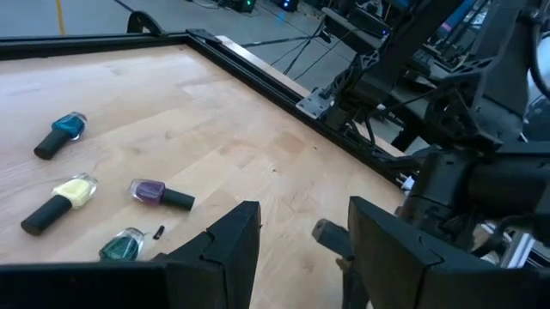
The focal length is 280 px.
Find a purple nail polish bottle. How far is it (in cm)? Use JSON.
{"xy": [149, 191], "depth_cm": 27.1}
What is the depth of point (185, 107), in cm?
42.7
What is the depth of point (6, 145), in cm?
25.8
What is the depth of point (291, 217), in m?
0.350
